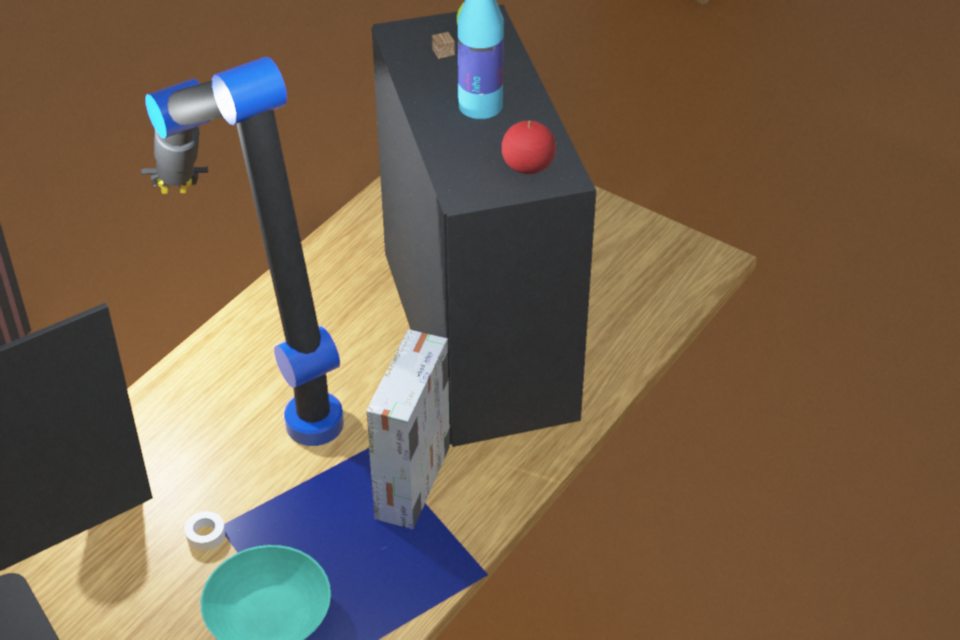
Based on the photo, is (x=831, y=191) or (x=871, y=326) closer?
(x=871, y=326)

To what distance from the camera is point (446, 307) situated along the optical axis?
2.09 m

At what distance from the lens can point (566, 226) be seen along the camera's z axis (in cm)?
203.7

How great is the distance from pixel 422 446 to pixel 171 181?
24.37 inches

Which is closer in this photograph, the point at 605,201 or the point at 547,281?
the point at 547,281

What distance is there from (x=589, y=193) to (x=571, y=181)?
0.100 ft

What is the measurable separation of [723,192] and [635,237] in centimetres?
111.2

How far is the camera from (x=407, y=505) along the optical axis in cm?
214.2

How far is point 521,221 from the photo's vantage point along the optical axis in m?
2.01

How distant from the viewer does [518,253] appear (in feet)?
6.72

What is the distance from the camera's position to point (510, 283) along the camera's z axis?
208.2 centimetres

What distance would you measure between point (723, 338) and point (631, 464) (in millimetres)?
413

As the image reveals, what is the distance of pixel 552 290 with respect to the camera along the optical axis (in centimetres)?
211.2

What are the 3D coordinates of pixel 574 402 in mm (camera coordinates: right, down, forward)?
(139, 121, 2287)

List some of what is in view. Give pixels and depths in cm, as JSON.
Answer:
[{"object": "box", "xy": [409, 428], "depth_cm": 203.3}]

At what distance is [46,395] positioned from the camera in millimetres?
1838

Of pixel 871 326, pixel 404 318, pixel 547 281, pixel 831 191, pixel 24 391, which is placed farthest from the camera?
pixel 831 191

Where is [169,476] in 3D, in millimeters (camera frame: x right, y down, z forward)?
(-447, 225, 2246)
